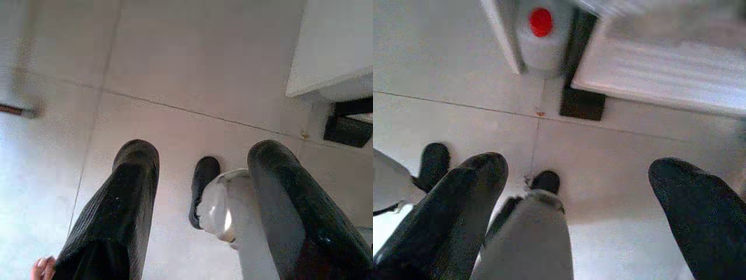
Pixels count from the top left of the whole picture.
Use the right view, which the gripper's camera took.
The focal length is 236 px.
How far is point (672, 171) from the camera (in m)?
0.09
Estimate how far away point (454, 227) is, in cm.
6.1
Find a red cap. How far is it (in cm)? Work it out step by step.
Location: (541, 24)
Endpoints: (529, 22), (552, 22)
Span in the image = 552 − 529 = 23 px
Real span ≈ 4.0 cm
Depth = focal length × real span / span in the image = 236 × 4.0 / 23 = 41.0 cm
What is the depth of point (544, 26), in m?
0.40
